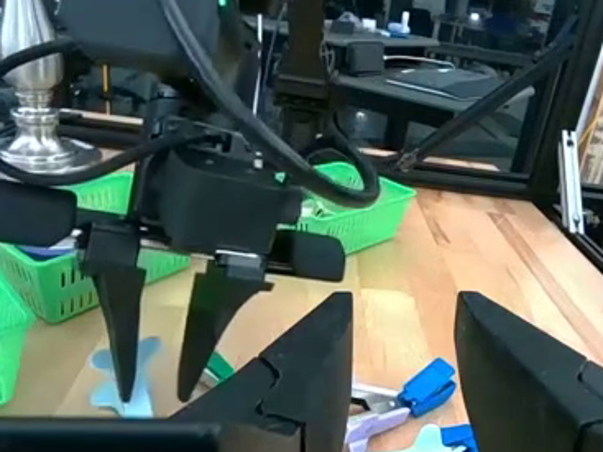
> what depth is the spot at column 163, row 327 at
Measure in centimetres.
Its depth is about 39.6 centimetres.
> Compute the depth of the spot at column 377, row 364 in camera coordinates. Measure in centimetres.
Maybe 38.2 centimetres.
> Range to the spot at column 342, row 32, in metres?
Depth: 1.330 metres.
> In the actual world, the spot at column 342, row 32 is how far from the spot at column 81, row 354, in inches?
About 45.3 inches, straight-line.
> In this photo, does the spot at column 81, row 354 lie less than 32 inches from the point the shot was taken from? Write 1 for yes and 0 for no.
1
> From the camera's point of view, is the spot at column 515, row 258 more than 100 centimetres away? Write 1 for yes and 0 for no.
0
